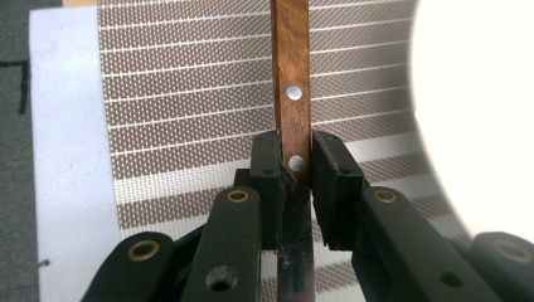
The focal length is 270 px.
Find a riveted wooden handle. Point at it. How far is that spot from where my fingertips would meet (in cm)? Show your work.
Where the fingertips would meet: pixel (291, 156), depth ≈ 11.2 cm
Riveted wooden handle: pixel (290, 20), depth ≈ 9.9 cm
Ahead = object depth - fingertip depth = 9.9 - 11.2 = -1.3 cm
Right of the fingertips ≈ -0.1 cm
Down from the fingertips ≈ -5.0 cm
Straight-line distance = √(ahead² + right² + down²) = √((-1.3)² + (-0.1)² + (-5.0)²) = 5.2 cm
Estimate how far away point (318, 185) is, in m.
0.091
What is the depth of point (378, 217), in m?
0.063
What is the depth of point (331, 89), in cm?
14.4
